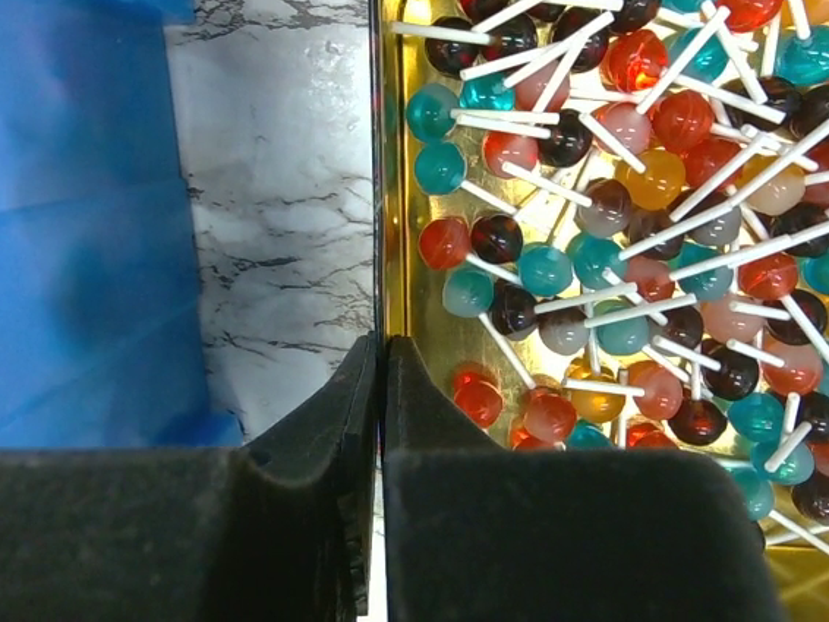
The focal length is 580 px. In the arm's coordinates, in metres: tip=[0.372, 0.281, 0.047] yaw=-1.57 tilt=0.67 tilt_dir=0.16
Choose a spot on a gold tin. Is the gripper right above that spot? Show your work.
Gold tin: at (822, 593)
Where the gripper would land: (400, 329)
Error right in the picture ≈ 0.123 m
Error up in the picture ≈ -0.078 m
Picture right, in the arm's axes = (cos(yaw), sin(yaw)) = (cos(-1.57), sin(-1.57)) = (0.001, -1.000)
Picture up, in the arm's axes = (-sin(yaw), cos(yaw)) = (1.000, 0.001)
Move = error right × picture right + error up × picture up = 0.123 × (0.001, -1.000) + (-0.078) × (1.000, 0.001) = (-0.078, -0.123) m
New position = tip + move = (0.372, 0.281) + (-0.078, -0.123) = (0.294, 0.158) m
Distance to move = √((-0.078)² + (-0.123)²) = 0.146 m
Lined up (within 0.02 m)? 0.146 ≥ 0.02, so no
